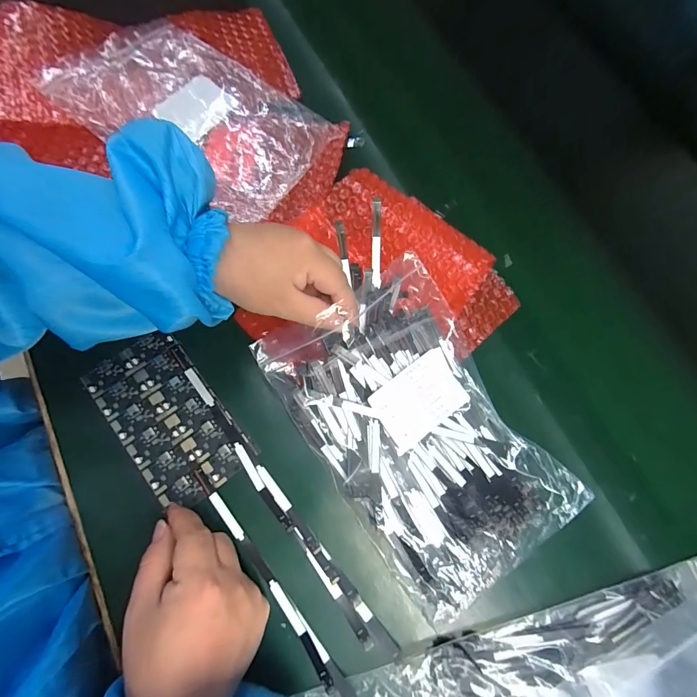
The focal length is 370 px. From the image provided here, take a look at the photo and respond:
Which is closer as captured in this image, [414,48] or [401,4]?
[401,4]

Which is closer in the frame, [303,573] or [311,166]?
[303,573]

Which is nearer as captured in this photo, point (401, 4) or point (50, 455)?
point (50, 455)

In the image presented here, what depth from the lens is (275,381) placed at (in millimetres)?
273

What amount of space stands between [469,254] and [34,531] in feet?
1.15

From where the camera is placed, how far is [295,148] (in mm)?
349

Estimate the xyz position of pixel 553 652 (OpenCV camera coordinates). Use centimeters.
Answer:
(13.6, 20.2, 24.5)

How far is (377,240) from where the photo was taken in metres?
0.28

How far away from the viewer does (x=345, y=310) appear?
25.0 cm

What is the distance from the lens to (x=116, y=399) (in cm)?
28.3

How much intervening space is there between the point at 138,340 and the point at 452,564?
290 millimetres

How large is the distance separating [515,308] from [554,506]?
0.16 m

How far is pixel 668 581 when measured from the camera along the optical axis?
0.27m

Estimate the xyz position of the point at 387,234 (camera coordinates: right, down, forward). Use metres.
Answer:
(0.033, -0.096, 0.309)

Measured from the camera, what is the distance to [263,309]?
9.32 inches

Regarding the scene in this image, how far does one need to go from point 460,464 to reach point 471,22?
4.212ft

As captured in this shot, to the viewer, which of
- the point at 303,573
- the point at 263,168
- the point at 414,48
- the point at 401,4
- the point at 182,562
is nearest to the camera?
the point at 182,562

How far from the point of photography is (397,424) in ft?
0.93

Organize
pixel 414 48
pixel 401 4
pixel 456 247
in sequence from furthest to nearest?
pixel 414 48 > pixel 401 4 > pixel 456 247

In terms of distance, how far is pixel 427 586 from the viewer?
25.0 centimetres

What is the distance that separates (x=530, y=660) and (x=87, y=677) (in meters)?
0.27

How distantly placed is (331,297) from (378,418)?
3.92 inches

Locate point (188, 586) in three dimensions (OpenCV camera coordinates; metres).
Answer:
(-0.088, 0.131, 0.202)
